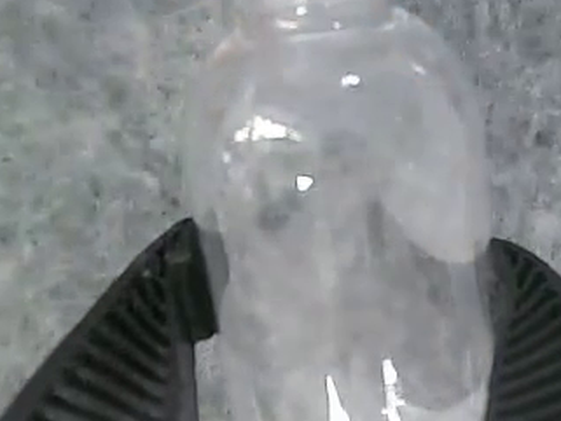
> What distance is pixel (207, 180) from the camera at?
Approx. 6.5 in.
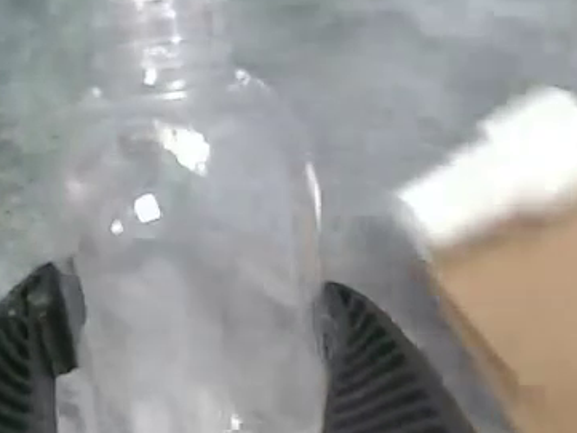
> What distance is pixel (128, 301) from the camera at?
Approx. 6.2 in.
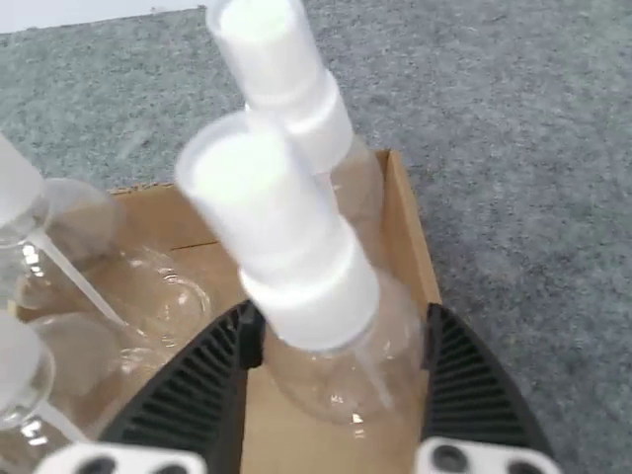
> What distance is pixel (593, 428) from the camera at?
Approx. 6.9 in.
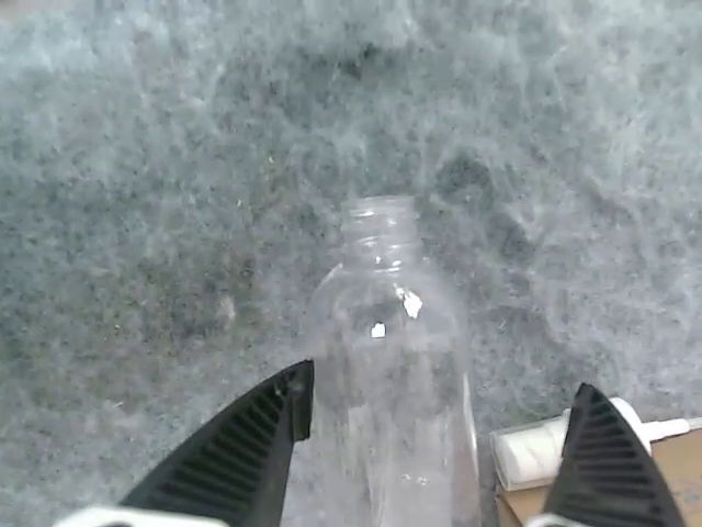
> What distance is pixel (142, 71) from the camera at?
Approx. 5.1 in.
